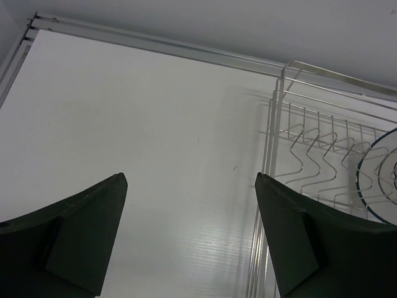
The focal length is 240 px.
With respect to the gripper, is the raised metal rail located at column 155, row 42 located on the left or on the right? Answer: left
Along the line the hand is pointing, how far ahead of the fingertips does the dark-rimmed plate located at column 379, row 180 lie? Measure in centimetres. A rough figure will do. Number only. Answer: 15
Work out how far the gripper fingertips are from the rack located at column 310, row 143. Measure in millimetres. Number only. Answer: 392
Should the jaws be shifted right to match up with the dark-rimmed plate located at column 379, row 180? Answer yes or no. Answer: yes
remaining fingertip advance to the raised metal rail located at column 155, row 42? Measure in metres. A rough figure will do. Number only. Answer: 0.42
